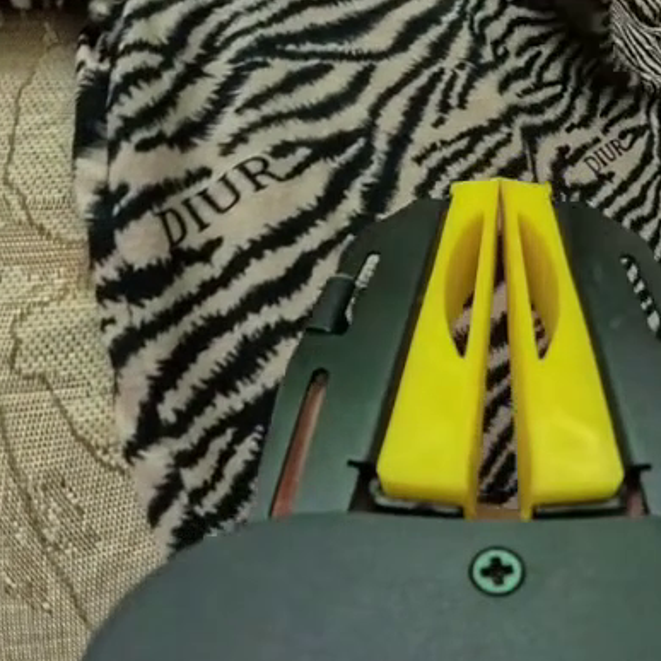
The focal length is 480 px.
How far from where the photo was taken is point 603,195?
0.881 feet

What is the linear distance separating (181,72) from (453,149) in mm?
136

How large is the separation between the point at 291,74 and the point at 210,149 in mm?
55

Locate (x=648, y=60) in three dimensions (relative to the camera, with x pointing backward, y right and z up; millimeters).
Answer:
(-319, 279, 238)

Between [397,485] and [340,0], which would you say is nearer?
[397,485]

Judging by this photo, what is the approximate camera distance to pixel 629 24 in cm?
32.0

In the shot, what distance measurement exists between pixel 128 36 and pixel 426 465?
17.9 cm

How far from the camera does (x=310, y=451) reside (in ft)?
0.25

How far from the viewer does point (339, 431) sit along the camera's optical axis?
0.08 metres

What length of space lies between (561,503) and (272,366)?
4.89 inches

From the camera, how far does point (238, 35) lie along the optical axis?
0.19 meters

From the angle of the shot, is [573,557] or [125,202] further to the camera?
[125,202]

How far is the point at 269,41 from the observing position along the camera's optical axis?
0.633ft

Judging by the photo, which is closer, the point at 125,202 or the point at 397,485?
the point at 397,485

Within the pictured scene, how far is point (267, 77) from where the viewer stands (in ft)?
0.62

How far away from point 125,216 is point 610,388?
153 millimetres

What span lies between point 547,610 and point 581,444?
0.03 metres

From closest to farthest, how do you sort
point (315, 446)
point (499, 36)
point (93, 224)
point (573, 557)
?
point (573, 557)
point (315, 446)
point (93, 224)
point (499, 36)

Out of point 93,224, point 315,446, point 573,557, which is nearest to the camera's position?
point 573,557

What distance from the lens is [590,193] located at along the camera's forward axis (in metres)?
0.26

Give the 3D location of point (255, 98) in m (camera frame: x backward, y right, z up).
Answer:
(-0.187, -0.035, 0.092)

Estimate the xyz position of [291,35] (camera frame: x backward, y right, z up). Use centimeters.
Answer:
(-19.9, -2.6, 13.2)

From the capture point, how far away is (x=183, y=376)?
164 mm
